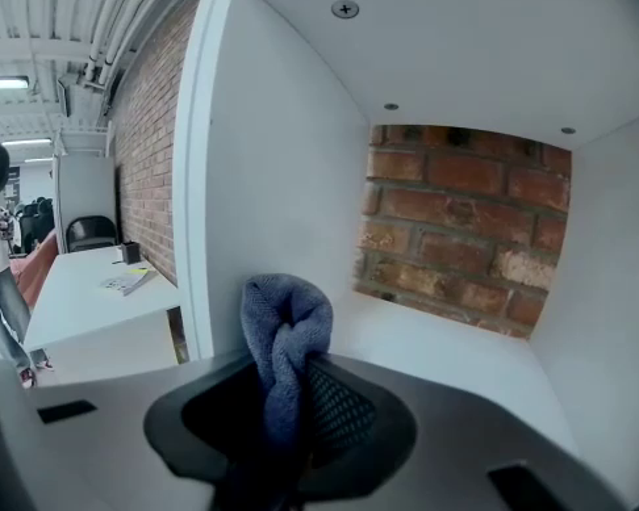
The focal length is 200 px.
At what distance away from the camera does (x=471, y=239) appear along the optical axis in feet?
0.899

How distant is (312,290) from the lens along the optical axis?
11.1 cm

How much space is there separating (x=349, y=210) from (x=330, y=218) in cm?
4.9

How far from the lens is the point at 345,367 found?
0.087m

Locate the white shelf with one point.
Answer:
(459, 350)

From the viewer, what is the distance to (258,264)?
0.343 ft

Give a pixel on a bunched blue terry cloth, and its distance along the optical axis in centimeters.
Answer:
(288, 318), 10.5 centimeters

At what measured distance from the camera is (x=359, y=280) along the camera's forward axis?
37.4 cm

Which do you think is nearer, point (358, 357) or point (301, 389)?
point (301, 389)

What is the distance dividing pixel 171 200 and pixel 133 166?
794 millimetres

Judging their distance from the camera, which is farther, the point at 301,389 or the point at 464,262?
the point at 464,262

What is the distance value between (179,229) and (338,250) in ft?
0.519

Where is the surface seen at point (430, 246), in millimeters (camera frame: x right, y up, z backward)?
(178, 15, -306)

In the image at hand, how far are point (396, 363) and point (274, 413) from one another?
0.110 meters

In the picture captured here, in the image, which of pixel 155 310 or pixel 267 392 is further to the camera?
pixel 155 310

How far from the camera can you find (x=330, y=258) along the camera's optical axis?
196 mm

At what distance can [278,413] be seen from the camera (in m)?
0.090

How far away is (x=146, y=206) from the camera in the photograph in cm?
86.4

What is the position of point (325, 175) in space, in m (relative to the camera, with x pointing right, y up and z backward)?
(0.006, 0.063, -0.152)
